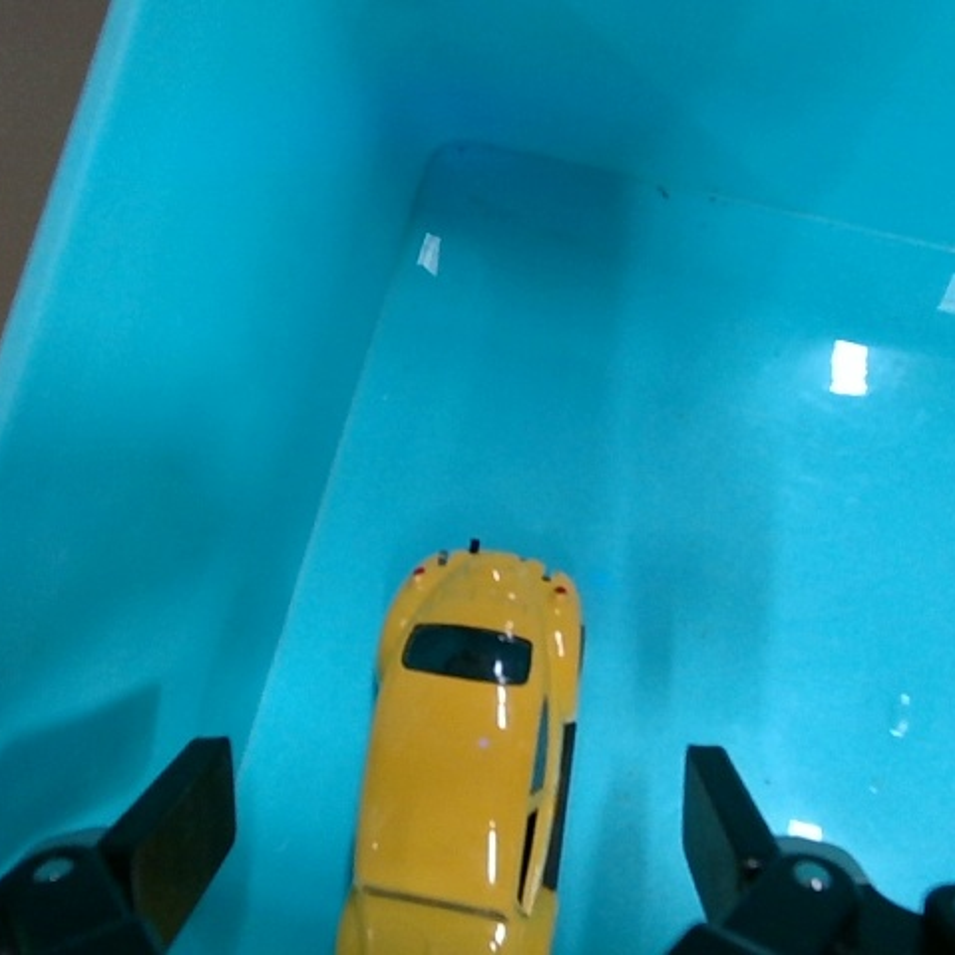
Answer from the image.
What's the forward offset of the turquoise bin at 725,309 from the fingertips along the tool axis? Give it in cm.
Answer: Roughly 3.8 cm
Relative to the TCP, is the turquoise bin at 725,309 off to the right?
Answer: Yes
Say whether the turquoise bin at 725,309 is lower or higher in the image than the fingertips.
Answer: Higher
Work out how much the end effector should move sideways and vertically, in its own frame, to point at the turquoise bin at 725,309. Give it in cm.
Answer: 6.3 cm to the right, then 9.8 cm up
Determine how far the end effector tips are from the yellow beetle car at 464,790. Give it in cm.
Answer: Roughly 1.1 cm
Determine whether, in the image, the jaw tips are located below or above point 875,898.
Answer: Above
